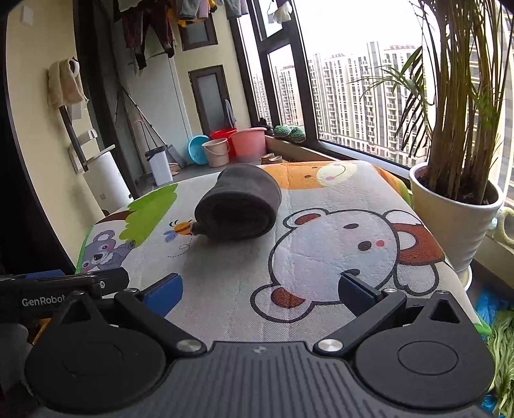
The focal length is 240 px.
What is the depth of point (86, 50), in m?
1.263
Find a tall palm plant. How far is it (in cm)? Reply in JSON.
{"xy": [459, 135], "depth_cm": 44.1}
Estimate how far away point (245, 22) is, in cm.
217.5
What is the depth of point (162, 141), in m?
2.629
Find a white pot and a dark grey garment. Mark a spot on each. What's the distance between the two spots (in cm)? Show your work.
White pot: at (459, 225), depth ≈ 46.3 cm
Dark grey garment: at (240, 208), depth ≈ 31.8 cm
Offset across the image ≈ 54.4 cm
Depth offset = 46.3 − 31.8 = 14.5 cm
Total distance = √(offset across the image² + depth offset²) = √(54.4² + 14.5²) = 56.3 cm
